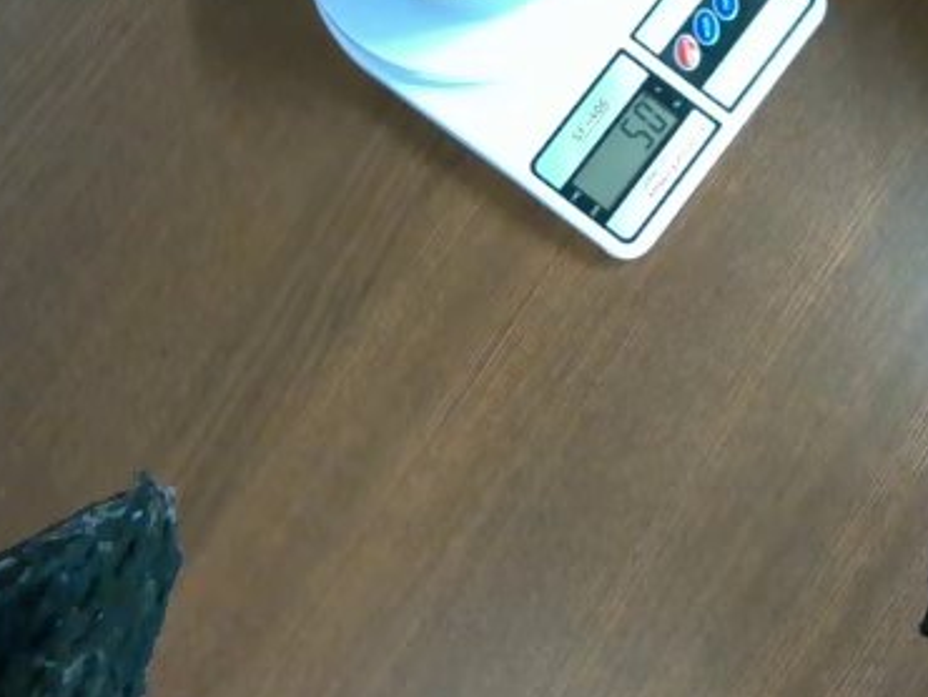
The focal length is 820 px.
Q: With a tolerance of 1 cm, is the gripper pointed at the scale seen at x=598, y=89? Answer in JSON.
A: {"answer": false}
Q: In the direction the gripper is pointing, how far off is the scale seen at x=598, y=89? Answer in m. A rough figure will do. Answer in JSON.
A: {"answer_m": 0.28}
